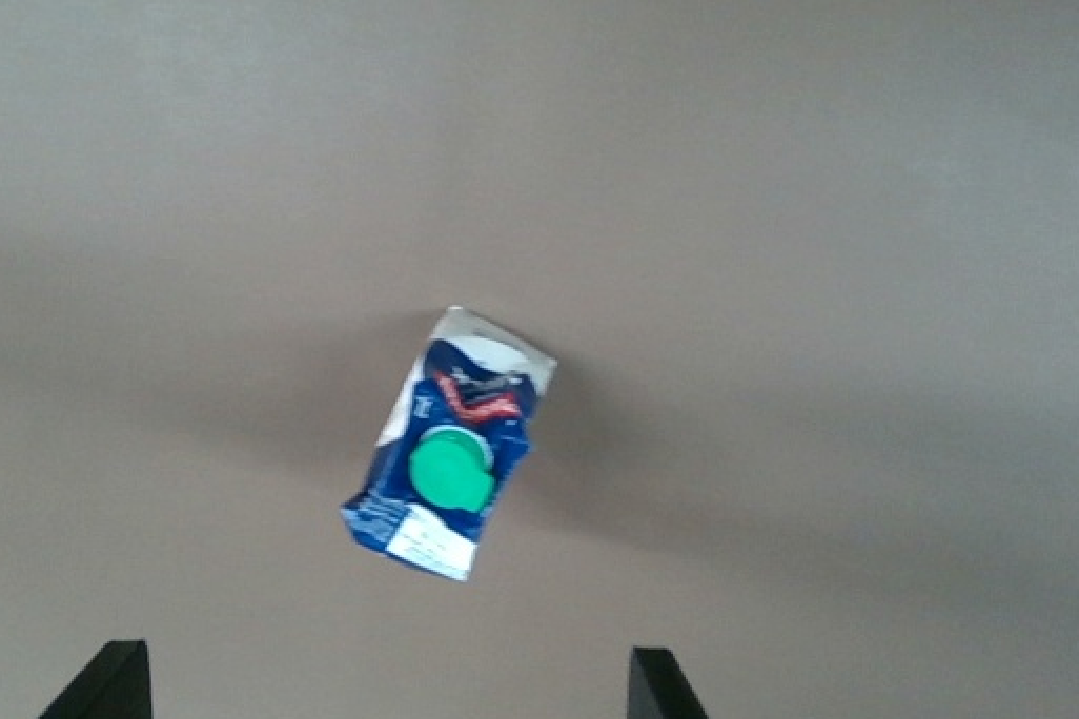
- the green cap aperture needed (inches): 1.3
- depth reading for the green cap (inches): 13.2
